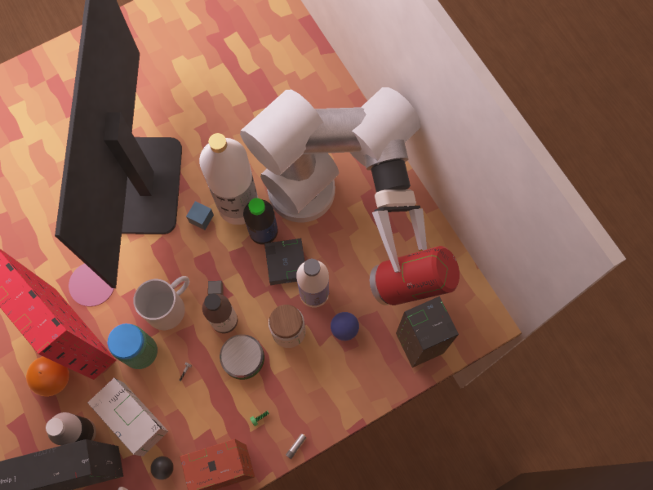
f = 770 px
1. I'd like to know the distance between the surface at (362, 403) and the box located at (49, 321). Measure in m. Digits only.
0.61
2. In this picture, how far from the camera is the jar located at (286, 326), in m? Digits only.
1.43
3. Estimate the camera's range to the bottle located at (260, 221). Measure in m. Digits only.
1.48
4. The box located at (49, 321) and the surface at (362, 403): which one is nearer to the camera?
box located at (49, 321)
